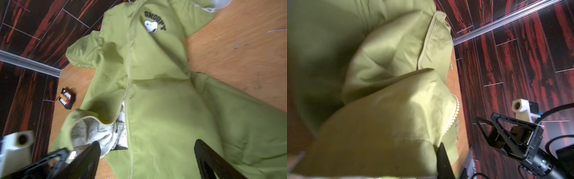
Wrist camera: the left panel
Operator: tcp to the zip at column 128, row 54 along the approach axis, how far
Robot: 230 mm
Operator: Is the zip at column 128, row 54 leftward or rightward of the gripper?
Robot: Left
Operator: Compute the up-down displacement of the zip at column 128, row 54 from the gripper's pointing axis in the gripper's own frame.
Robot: Up 42 mm
